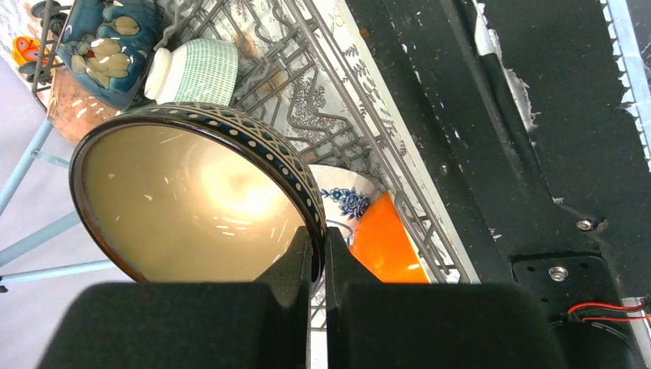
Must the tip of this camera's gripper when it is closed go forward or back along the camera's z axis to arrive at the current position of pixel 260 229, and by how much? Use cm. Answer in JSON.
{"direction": "forward", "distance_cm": 3.3}

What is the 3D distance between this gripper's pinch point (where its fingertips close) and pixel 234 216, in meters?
0.062

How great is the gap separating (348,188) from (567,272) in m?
0.212

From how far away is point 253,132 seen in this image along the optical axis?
120 millimetres

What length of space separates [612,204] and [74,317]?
0.324 metres

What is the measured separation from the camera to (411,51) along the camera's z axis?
26.4cm

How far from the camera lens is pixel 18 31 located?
0.566m

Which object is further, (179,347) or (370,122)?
(370,122)

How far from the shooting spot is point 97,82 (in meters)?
0.313

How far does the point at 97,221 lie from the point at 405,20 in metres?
0.244

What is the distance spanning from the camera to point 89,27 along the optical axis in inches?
11.60

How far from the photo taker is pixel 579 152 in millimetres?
240

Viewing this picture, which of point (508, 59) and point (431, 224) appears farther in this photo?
point (431, 224)

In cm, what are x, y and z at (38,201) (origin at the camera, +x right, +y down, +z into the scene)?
(-58.3, 2.8, 65.8)

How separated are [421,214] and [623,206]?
0.522ft

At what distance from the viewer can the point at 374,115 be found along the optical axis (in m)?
0.313

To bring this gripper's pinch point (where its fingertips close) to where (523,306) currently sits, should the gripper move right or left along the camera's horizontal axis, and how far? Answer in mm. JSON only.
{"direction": "right", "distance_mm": 22}

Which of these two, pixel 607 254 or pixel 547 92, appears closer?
pixel 547 92

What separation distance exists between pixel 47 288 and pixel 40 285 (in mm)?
13

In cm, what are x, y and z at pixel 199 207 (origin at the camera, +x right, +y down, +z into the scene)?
(-7.1, 1.1, 18.3)

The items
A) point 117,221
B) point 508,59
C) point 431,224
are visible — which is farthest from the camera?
point 431,224

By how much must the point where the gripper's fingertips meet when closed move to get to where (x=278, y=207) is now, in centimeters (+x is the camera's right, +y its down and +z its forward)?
(-2.3, -0.9, 2.5)

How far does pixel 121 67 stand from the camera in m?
0.306

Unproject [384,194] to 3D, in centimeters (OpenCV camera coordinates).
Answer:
(4.9, 0.6, 28.2)

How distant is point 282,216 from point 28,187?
2.454ft

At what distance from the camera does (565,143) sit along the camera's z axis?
0.242 metres

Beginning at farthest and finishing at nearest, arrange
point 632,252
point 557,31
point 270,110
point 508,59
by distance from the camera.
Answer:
point 270,110 > point 632,252 > point 508,59 > point 557,31
